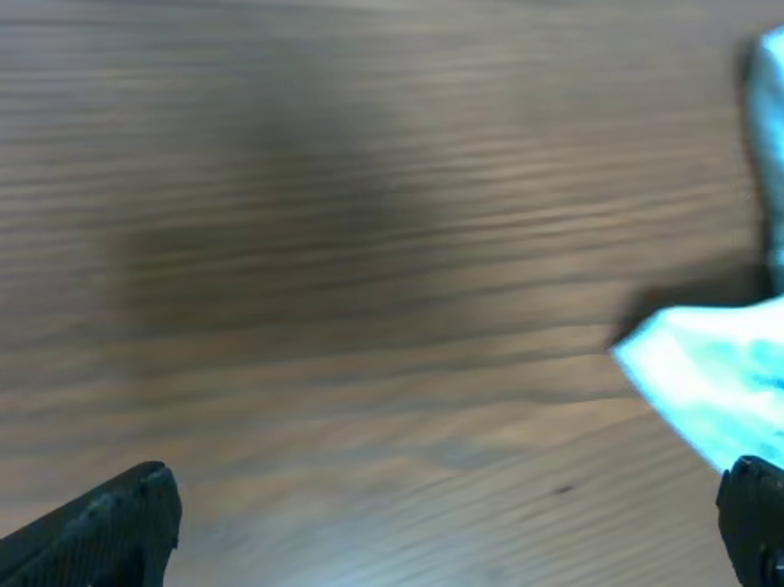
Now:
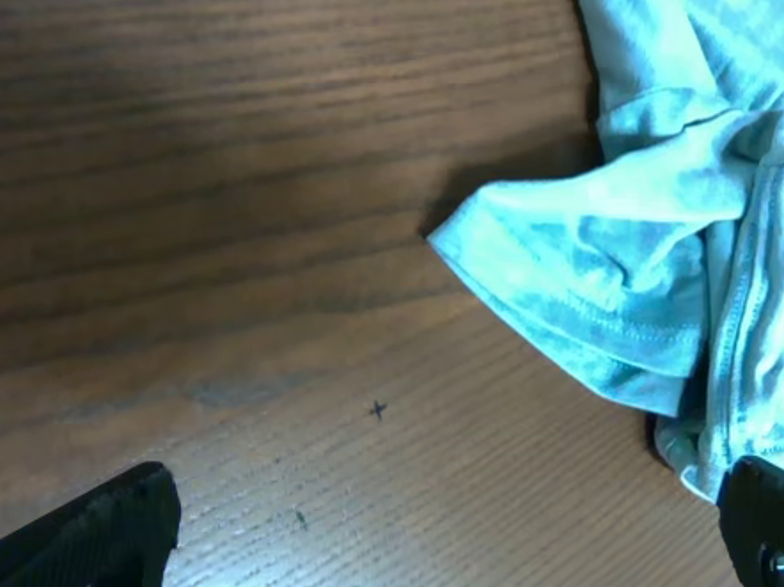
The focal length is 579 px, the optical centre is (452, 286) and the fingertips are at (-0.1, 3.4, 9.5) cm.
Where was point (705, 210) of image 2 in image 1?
out of view
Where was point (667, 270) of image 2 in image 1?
out of view
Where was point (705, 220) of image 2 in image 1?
out of view
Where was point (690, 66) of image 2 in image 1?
out of view
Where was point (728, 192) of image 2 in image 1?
out of view
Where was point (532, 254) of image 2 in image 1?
[706, 371]
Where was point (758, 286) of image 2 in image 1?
out of view
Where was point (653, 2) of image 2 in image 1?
out of view
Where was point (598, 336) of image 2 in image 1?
[768, 453]
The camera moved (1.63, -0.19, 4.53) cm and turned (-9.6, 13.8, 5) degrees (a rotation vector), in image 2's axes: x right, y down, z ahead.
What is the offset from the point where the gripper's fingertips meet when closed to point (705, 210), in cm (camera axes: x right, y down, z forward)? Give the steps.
Same point in image 1: out of view, so can't triangulate
Estimated depth ~ 22.2 cm
Right of the camera = (x - centre x) * depth / focal length = (705 - 452) * 22.2 / 579 = 9.7 cm
Down from the camera = (y - centre y) * depth / focal length = (210 - 286) * 22.2 / 579 = -2.9 cm
Offset = (right, down, depth) - fingertips = (9.7, -2.9, 22.2) - (-0.1, 3.4, 9.5) = (9.8, -6.3, 12.7) cm
If I closed now, would that point be between the fingertips? no
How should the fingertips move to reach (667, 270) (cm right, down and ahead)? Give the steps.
Same point in image 1: out of view, so can't triangulate
Estimated depth ~ 23.5 cm
Right of the camera = (x - centre x) * depth / focal length = (667 - 452) * 23.5 / 579 = 8.7 cm
Down from the camera = (y - centre y) * depth / focal length = (270 - 286) * 23.5 / 579 = -0.6 cm
Offset = (right, down, depth) - fingertips = (8.7, -0.6, 23.5) - (-0.1, 3.4, 9.5) = (8.8, -4.0, 14.0) cm
If I closed now, would that point be between the fingertips? no
